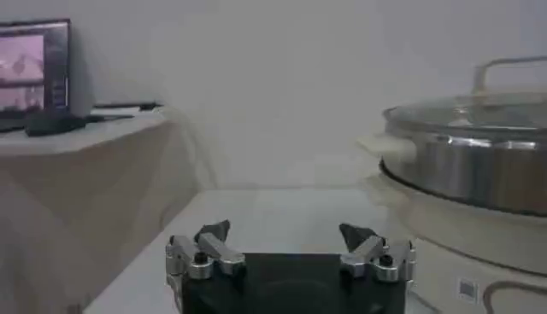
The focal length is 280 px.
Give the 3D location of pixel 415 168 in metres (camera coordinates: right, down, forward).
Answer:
(0.156, 0.012, 0.303)

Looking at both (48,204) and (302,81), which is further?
(48,204)

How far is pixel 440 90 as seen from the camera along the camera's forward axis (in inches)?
25.06

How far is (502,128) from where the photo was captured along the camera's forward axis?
0.757 feet

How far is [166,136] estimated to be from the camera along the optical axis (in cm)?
76.6

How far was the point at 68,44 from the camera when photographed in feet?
2.364

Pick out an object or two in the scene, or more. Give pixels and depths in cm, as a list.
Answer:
- lit screen [34,69]: 71.8 cm

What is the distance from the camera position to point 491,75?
2.005 ft

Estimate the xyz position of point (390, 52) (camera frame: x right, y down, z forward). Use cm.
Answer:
(26.8, -23.8, 63.4)

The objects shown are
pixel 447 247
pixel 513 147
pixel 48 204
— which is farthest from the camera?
pixel 48 204

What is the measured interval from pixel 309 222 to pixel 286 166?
210 mm

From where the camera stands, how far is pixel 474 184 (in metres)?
0.253

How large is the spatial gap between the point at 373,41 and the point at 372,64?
0.050 meters

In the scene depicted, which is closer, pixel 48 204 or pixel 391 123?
pixel 391 123

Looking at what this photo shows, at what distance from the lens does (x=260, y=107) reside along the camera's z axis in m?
0.710

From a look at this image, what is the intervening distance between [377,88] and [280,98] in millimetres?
229

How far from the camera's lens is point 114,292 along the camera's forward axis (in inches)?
15.93

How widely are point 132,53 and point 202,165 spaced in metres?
0.341
